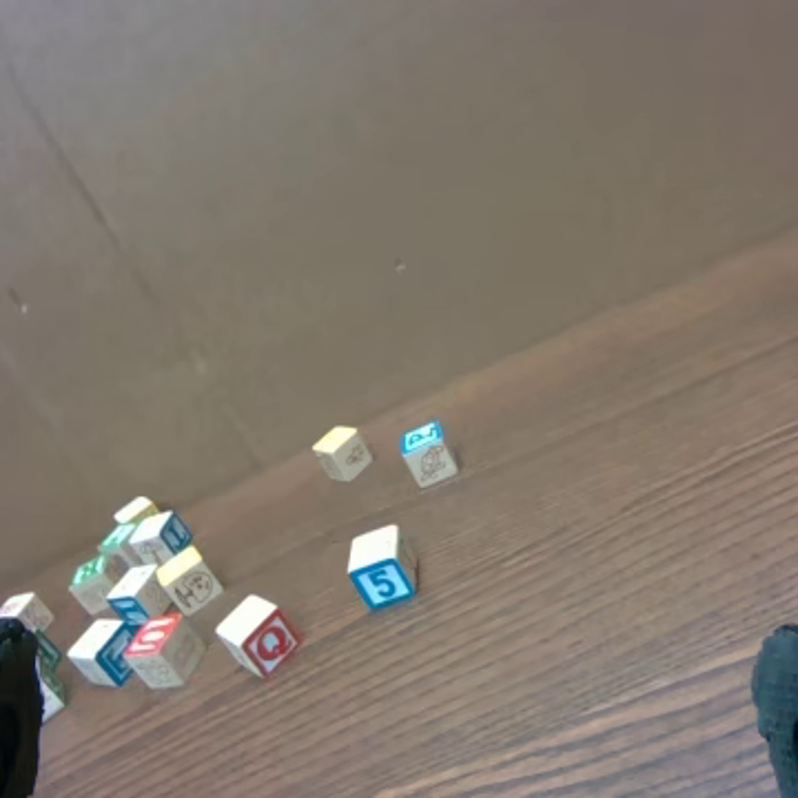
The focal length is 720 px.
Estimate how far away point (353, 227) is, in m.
0.576
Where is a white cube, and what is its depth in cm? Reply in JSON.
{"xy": [344, 455], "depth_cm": 55.1}
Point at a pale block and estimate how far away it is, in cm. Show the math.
Pixel: (167, 646)
Opposite edges: (142, 626), (188, 677)
Size in the image = √((188 - 142)² + (677 - 626)²) = 69 px
True size ≈ 4.2 cm
Depth = focal length × true size / size in the image = 720 × 4.2 / 69 = 43.8 cm
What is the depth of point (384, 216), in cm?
57.4
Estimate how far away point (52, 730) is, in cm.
44.8
